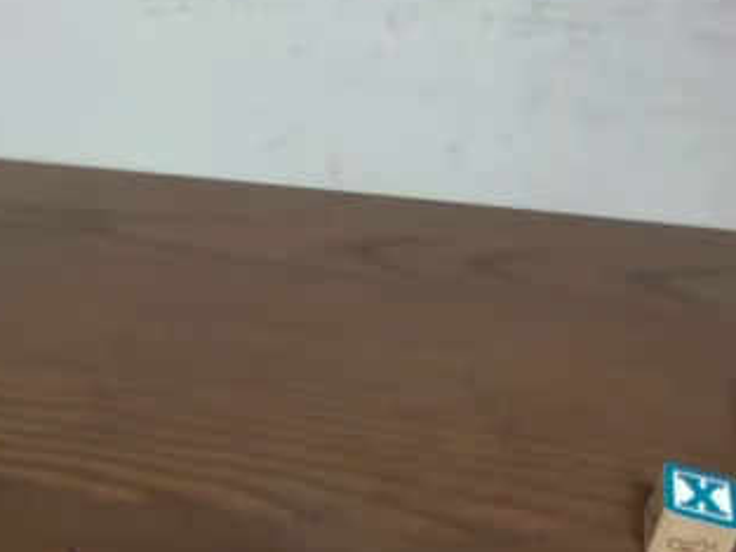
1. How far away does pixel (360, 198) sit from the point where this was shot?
Pixel (360, 198) sits about 61.1 centimeters away.
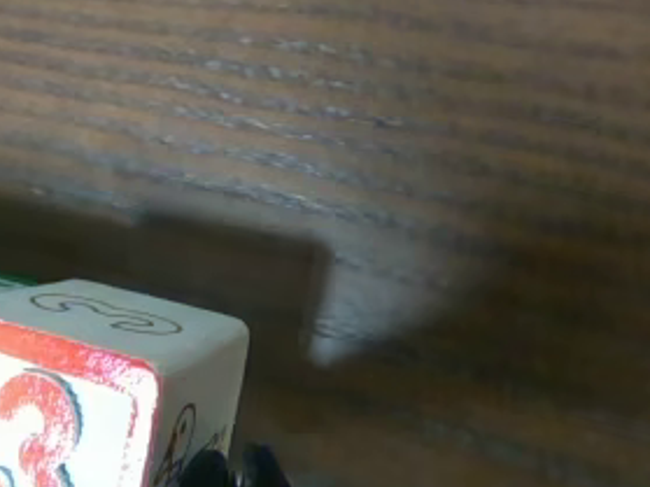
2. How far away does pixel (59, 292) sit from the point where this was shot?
Pixel (59, 292) sits about 9.4 centimeters away.
